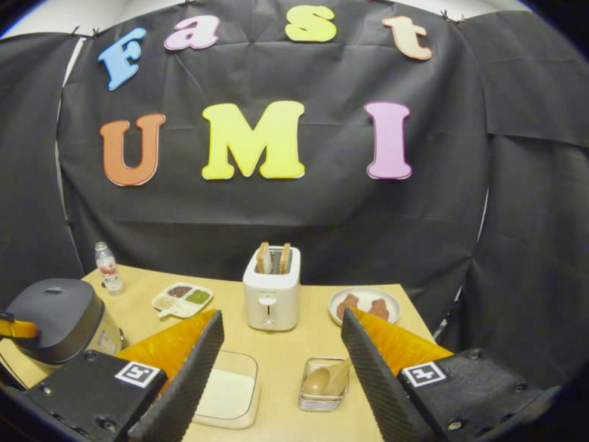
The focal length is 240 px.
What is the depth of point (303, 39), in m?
0.737
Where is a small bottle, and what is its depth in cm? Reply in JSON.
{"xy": [108, 267], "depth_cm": 61.3}
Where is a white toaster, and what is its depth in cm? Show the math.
Pixel: (271, 294)
Endpoints: (244, 288), (299, 288)
Span in the image = 299 - 244 = 55 px
Physical span ≈ 12.6 cm
Distance from the camera = focal length * physical span / span in the image = 240 * 12.6 / 55 = 55.0 cm
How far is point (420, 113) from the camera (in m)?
0.763
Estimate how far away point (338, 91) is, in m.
0.800
